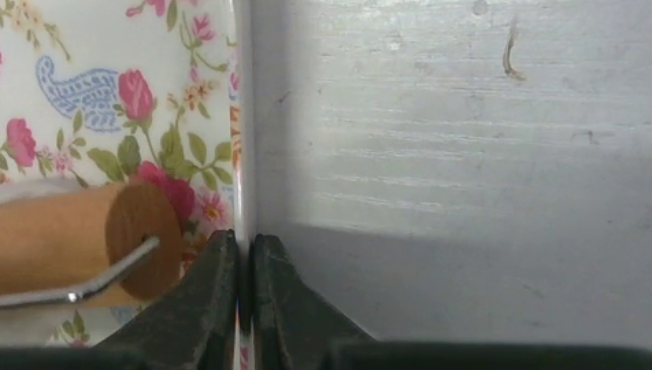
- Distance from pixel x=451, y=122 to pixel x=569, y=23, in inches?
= 1.1
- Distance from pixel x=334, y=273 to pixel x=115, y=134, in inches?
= 2.7
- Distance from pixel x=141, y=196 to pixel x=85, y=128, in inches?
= 1.3
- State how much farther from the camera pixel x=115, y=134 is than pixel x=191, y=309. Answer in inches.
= 2.5
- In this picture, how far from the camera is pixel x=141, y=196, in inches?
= 5.7
